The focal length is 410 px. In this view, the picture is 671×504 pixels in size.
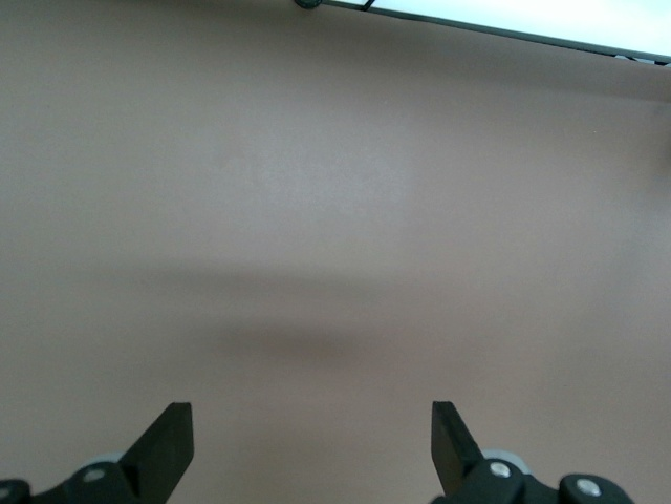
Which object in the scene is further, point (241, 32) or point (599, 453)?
point (599, 453)

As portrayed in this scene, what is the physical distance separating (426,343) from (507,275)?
0.147 meters

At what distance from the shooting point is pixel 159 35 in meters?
0.477

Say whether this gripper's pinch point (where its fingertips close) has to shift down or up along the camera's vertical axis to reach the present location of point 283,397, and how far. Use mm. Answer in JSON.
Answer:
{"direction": "down", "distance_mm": 126}

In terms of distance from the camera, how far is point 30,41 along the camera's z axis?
464 millimetres

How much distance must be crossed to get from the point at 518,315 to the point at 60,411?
24.35 inches

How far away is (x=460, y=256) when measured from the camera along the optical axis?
547 mm

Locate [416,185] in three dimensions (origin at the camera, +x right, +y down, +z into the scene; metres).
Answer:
(0.102, -0.093, 0.529)

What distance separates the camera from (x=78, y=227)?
0.491 m

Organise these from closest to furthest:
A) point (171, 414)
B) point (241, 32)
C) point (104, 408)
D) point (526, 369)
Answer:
point (171, 414) → point (241, 32) → point (104, 408) → point (526, 369)

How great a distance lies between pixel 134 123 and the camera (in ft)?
1.591

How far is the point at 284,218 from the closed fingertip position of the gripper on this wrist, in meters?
0.373

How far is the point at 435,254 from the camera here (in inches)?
21.37

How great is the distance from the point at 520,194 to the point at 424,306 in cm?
19.9

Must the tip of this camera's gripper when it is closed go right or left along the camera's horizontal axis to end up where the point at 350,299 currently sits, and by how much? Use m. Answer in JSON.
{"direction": "right", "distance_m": 0.026}

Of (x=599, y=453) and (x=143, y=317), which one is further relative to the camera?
(x=599, y=453)

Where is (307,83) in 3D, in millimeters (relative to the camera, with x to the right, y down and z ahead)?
(-38, -214, 501)

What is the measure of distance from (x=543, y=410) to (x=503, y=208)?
0.984 ft

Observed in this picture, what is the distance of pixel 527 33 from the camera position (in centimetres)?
51.9

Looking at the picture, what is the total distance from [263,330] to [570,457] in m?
0.492

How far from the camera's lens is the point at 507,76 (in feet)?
1.727

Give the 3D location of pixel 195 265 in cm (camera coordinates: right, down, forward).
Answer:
(-18.0, 1.1, 51.1)

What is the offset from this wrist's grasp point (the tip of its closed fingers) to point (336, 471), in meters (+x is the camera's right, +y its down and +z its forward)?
(0.006, 0.237, 0.397)

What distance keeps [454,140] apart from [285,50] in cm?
24.0

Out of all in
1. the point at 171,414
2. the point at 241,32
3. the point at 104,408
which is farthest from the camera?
the point at 104,408

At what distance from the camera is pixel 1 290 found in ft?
1.606

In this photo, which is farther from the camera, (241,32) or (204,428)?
(204,428)
